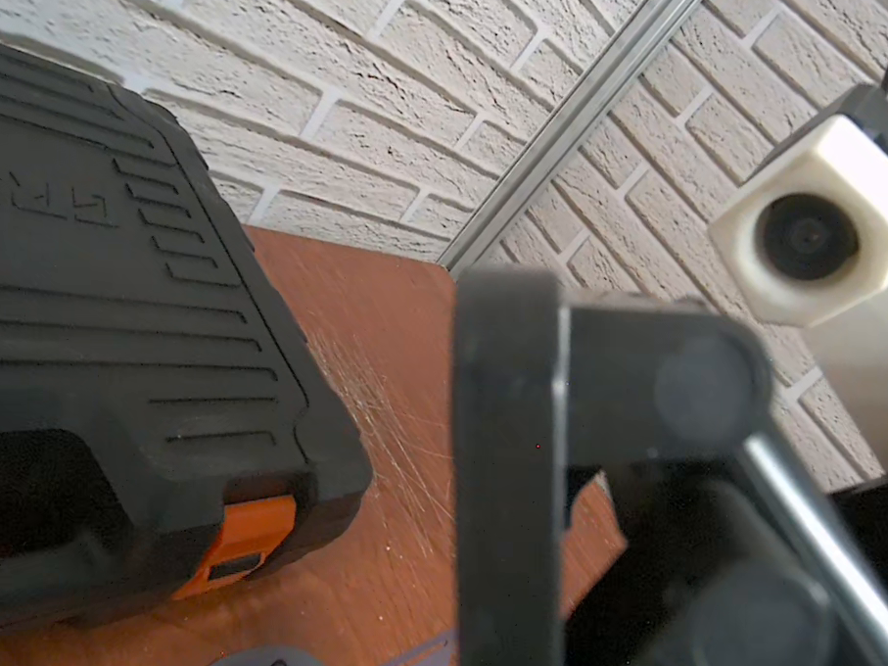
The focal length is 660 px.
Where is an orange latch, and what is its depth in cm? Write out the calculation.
Position in the image: (257, 523)
Edge pixels: (185, 596), (280, 496)
Span in pixels = sqrt((280 - 185)^2 + (596 - 496)^2) = 138 px
Actual span ≈ 5.4 cm
Distance = focal length * actual span / span in pixels = 660 * 5.4 / 138 = 25.8 cm
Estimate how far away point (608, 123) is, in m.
0.73
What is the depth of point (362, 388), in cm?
49.0
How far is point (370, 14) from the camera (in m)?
0.50
